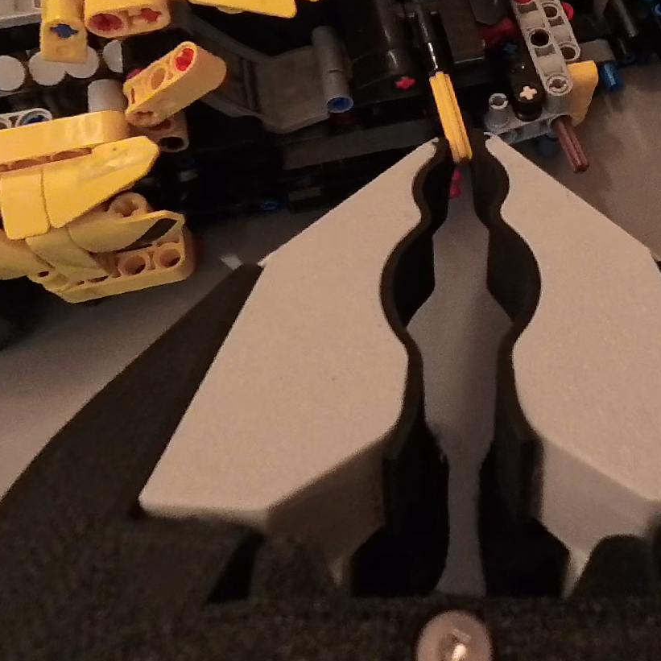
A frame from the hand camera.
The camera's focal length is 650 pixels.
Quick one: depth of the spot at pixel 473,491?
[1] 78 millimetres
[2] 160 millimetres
2

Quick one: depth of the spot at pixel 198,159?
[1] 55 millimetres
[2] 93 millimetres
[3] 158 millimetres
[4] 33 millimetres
3

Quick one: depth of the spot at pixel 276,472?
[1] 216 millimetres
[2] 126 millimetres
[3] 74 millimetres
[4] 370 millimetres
3

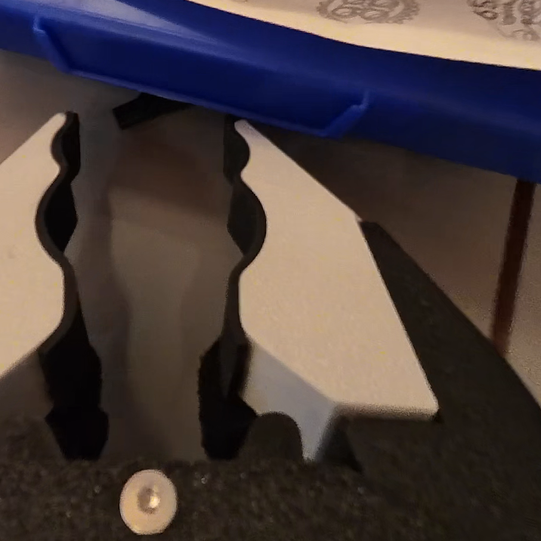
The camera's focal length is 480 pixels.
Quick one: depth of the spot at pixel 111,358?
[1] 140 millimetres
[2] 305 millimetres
1

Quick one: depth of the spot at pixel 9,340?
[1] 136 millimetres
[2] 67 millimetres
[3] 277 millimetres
2

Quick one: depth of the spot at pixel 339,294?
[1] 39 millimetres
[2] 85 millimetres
2

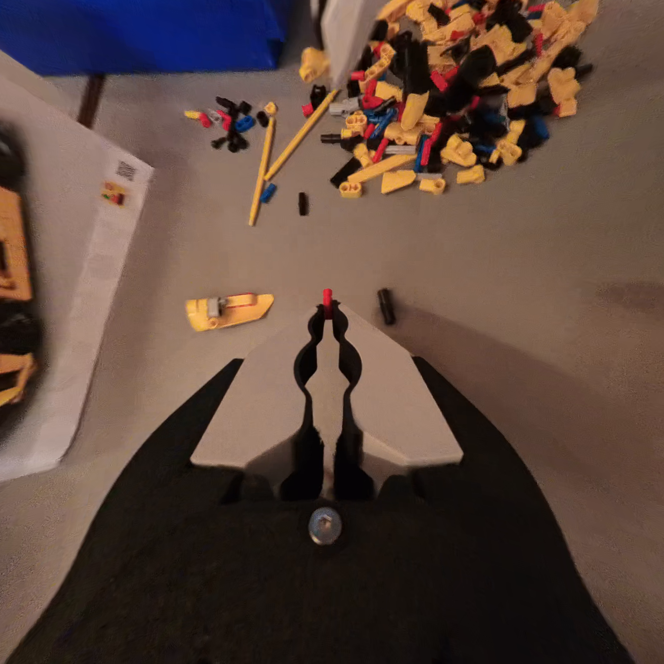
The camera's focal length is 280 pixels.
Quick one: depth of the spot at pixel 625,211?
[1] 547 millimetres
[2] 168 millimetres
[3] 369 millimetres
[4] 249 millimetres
2

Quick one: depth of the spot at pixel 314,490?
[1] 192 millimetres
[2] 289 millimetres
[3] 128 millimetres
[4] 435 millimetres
1

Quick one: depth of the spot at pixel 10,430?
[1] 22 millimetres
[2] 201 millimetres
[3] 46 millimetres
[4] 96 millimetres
2

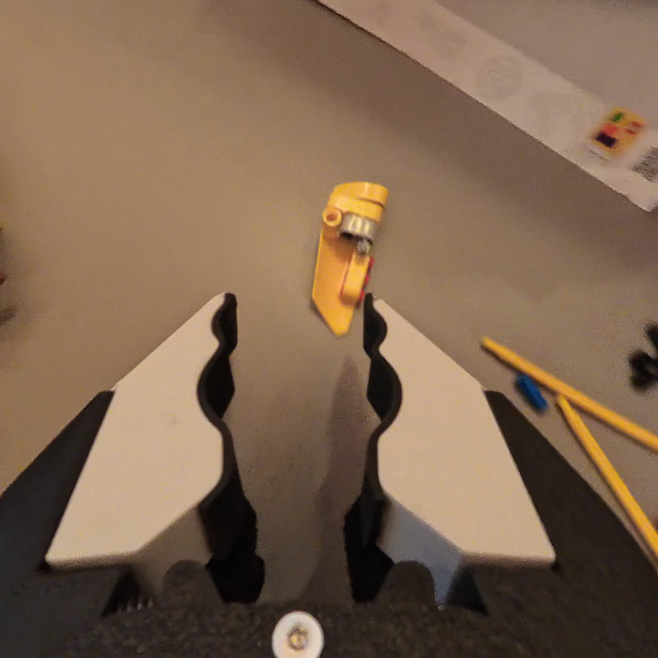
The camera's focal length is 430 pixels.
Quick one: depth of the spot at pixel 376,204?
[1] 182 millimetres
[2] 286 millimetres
1

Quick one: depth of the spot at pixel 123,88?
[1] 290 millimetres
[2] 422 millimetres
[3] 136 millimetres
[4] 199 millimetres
4

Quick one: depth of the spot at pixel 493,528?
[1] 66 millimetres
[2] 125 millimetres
1

